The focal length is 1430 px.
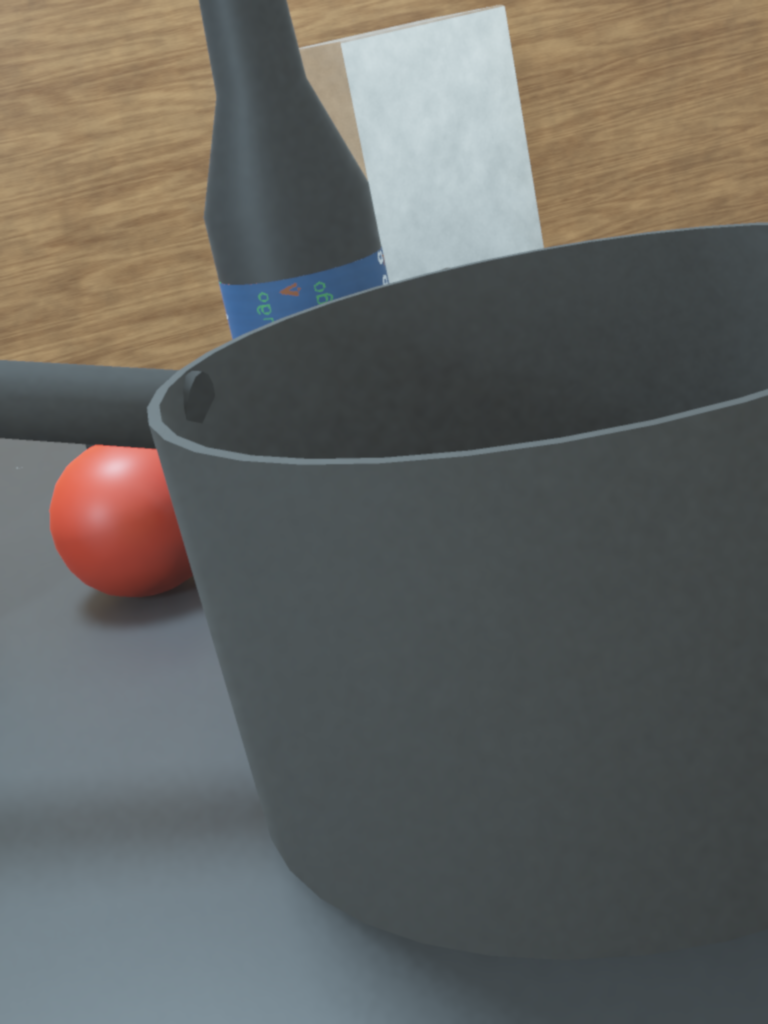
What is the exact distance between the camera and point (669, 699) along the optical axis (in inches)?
10.90

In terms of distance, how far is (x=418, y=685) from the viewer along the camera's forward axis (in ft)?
0.94

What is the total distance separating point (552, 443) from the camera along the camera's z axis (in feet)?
0.85

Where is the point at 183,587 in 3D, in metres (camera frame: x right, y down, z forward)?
(-0.078, 0.030, 0.557)

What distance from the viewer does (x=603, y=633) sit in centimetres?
27.2

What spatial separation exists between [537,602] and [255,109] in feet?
0.88

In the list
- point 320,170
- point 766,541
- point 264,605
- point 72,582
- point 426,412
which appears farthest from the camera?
point 72,582

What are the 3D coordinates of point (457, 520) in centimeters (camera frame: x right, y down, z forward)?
(1.4, 0.2, 26.8)

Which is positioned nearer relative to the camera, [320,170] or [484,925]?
[484,925]

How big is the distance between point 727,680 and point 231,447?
0.17 metres

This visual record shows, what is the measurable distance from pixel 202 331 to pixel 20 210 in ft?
1.42

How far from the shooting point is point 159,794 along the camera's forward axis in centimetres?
40.5

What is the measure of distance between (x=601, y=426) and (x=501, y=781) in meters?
0.19

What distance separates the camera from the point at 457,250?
8.981 feet

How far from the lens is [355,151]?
8.399 ft

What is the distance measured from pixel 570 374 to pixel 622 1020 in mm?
225

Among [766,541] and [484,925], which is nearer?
[766,541]

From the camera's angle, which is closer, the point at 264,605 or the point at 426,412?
the point at 264,605

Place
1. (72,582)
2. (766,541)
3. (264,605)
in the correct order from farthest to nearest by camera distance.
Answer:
(72,582) > (264,605) > (766,541)

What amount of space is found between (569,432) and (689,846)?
195 mm

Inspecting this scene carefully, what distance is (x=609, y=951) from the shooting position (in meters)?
0.30

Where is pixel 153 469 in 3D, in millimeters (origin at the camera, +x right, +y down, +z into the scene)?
(-86, -16, 529)

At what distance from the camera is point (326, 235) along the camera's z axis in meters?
0.48
